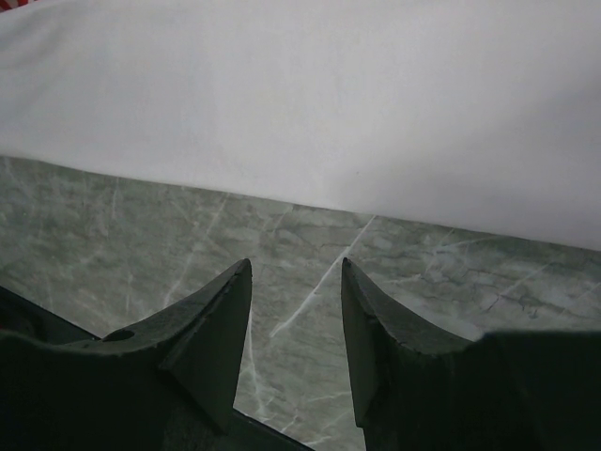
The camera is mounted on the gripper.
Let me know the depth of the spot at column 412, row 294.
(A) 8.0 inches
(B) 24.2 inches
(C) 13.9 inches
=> (A)
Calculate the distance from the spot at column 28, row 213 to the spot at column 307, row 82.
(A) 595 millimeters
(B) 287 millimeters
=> (B)
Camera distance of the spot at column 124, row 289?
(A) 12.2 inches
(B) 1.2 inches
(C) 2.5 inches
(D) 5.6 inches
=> (A)
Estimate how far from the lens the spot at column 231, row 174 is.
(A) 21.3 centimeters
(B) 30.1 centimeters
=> (A)
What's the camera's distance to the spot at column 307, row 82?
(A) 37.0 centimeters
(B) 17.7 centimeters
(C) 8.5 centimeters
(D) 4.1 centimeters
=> (B)
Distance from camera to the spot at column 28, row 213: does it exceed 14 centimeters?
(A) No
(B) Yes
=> (B)
